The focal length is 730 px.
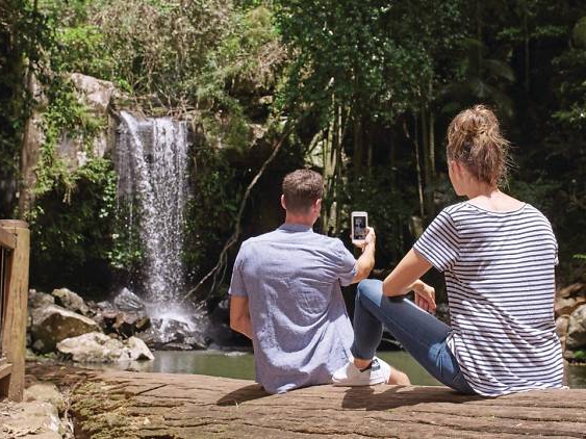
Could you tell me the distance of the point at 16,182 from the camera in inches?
530

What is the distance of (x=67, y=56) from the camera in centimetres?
1248

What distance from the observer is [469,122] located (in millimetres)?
2739

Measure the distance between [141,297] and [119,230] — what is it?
61.6 inches

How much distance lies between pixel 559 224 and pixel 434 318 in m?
13.2

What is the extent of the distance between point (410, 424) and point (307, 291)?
0.83m

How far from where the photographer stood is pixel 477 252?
2684 millimetres

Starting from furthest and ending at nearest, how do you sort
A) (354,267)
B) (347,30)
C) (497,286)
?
(347,30), (354,267), (497,286)

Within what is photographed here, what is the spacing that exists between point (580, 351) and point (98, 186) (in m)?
9.98

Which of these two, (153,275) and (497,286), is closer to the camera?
(497,286)

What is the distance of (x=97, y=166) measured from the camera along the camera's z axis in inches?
595

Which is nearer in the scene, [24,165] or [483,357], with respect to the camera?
[483,357]

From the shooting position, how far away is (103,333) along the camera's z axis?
11983 mm

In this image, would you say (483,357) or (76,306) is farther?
(76,306)

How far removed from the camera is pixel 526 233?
2697 millimetres

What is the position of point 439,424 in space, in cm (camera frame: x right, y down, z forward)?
(54, 75, 265)

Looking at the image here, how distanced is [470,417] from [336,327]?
935mm

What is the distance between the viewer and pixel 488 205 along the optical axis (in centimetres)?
271

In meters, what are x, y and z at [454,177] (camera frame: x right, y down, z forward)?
(0.63, -0.16, 2.83)

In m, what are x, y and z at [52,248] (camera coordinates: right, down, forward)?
(-4.99, 0.59, 15.22)

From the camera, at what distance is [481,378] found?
107 inches

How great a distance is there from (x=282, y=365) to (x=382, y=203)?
1261cm

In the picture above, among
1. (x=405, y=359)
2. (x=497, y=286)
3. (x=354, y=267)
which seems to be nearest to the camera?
(x=497, y=286)
